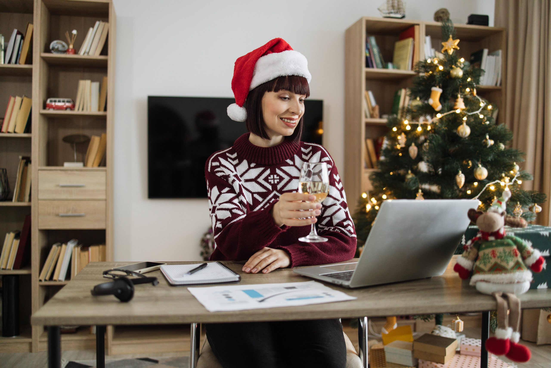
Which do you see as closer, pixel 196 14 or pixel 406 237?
pixel 406 237

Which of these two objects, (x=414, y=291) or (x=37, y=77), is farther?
(x=37, y=77)

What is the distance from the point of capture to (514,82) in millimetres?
3037

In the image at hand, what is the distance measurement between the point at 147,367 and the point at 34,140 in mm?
1511

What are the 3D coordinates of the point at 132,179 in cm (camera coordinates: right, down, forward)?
(-99, -3, 293)

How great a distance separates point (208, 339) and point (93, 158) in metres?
2.00

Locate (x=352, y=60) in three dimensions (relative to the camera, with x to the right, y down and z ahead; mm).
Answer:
(556, -899, 3064)

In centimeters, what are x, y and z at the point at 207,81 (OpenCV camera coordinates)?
(-48, -73, 300)

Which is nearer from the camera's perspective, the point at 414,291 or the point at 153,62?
the point at 414,291

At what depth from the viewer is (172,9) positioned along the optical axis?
2961mm

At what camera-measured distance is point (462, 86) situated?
228 centimetres

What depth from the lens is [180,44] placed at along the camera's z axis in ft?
9.75

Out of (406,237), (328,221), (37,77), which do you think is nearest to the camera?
(406,237)

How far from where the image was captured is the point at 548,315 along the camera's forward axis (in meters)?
1.17

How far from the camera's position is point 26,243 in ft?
8.81

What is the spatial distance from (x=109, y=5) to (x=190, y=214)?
1450mm

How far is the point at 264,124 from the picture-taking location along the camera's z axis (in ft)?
4.77

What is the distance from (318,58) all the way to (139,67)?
1284 mm

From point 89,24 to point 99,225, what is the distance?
1.39m

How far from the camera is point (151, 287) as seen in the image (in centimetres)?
88

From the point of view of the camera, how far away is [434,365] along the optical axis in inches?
77.5

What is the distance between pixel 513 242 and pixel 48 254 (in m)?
2.80

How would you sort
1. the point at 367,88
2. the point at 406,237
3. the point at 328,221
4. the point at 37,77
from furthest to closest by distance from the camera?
the point at 367,88, the point at 37,77, the point at 328,221, the point at 406,237
